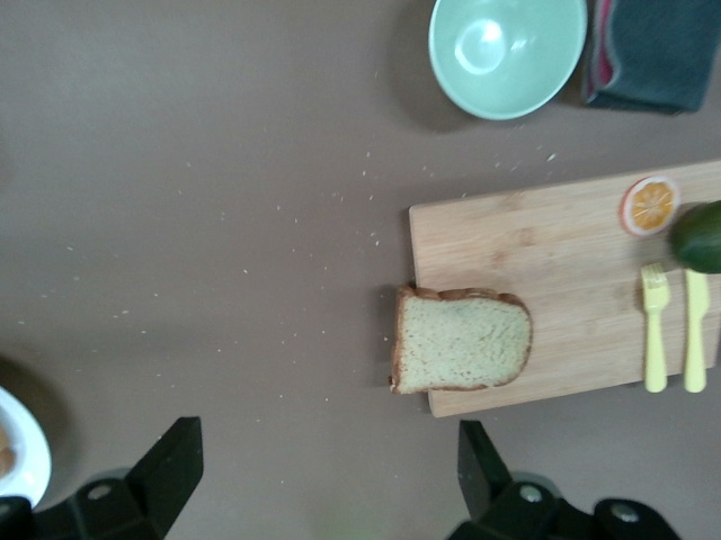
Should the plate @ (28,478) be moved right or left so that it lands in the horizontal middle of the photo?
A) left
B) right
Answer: B
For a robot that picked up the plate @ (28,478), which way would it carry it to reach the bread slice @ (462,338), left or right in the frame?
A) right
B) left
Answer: A
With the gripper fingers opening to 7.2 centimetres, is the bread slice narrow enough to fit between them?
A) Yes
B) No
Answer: B
